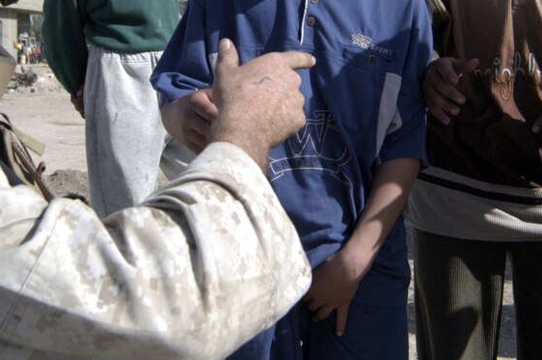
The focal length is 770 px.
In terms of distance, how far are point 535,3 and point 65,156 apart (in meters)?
8.39

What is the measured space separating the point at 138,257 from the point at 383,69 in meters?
1.30

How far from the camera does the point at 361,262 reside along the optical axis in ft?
7.04

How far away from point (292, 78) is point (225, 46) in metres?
0.23

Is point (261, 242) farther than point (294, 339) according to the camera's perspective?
No

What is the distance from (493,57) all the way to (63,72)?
3.08m

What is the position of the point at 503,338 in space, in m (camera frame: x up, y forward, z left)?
(-0.89, 4.34, -1.32)

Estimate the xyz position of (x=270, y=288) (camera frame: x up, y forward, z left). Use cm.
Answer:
(-17, 126, 0)

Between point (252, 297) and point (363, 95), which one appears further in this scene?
point (363, 95)

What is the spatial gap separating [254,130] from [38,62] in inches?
1481

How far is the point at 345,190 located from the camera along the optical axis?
2239mm

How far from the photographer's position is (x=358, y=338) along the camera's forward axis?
2.26m

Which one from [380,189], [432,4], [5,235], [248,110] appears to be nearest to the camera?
[5,235]

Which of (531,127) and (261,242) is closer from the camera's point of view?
(261,242)

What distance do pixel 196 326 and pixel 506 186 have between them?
1.75 metres

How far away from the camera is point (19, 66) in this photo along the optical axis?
85.8 feet

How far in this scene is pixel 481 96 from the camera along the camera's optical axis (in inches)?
103

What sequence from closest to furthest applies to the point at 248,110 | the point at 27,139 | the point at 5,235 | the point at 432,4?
1. the point at 5,235
2. the point at 248,110
3. the point at 27,139
4. the point at 432,4

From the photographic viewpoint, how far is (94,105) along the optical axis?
4.65 metres

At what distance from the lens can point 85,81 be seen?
4806 mm

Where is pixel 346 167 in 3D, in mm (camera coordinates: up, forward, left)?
(37, 2231, -222)

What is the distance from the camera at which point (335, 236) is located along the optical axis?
2177 millimetres

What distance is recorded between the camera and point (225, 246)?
120 centimetres
